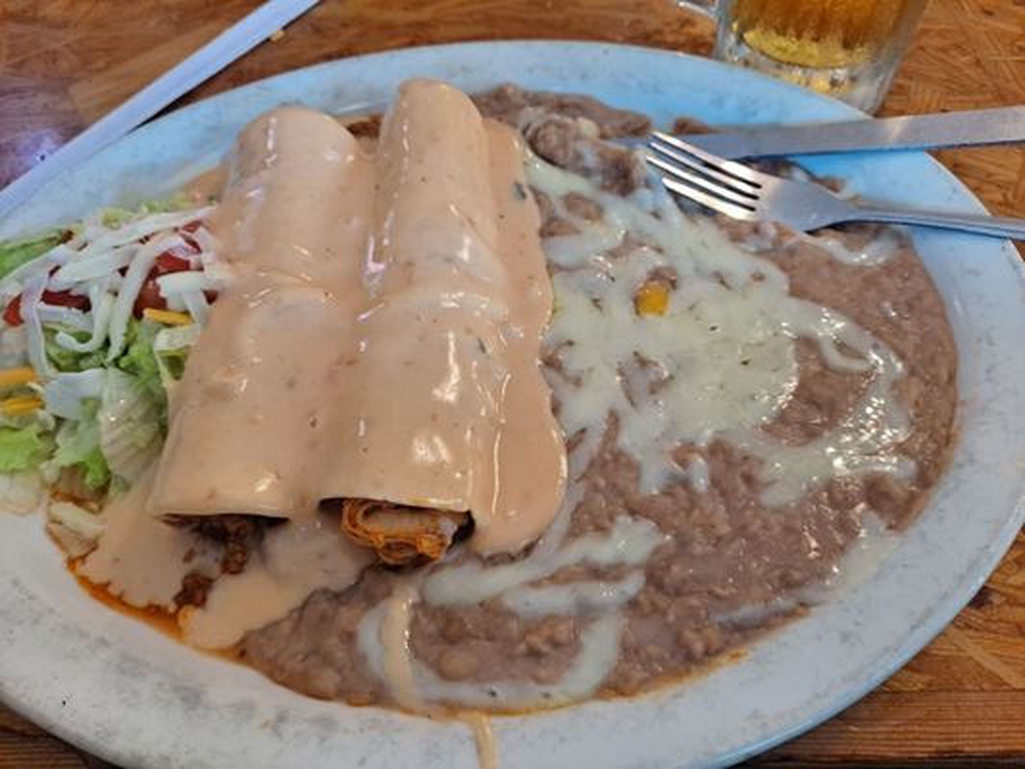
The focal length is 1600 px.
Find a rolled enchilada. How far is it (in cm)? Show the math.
Location: (374, 339)
Opposite edges: (358, 543), (412, 81)
Span in the image = √((412 − 358)² + (543 − 81)²) = 465 px
Real span ≈ 12.4 cm
Distance from the camera = focal length × real span ÷ span in the image = 1600 × 12.4 ÷ 465 = 42.7 cm
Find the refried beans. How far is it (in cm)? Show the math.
Location: (689, 496)
Opposite edges: (406, 704), (879, 231)
Span in the image = √((879 − 406)² + (704 − 231)²) = 669 px
Real span ≈ 17.6 cm
Distance from the camera = focal length × real span ÷ span in the image = 1600 × 17.6 ÷ 669 = 42.1 cm
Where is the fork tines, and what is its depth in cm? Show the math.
Location: (704, 175)
Opposite edges: (649, 147), (754, 204)
Span in the image = √((754 − 649)² + (204 − 147)²) = 119 px
Real span ≈ 3.7 cm
Distance from the camera = focal length × real span ÷ span in the image = 1600 × 3.7 ÷ 119 = 49.7 cm
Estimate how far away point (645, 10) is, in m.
0.595
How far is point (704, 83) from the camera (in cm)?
52.8
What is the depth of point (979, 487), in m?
0.407
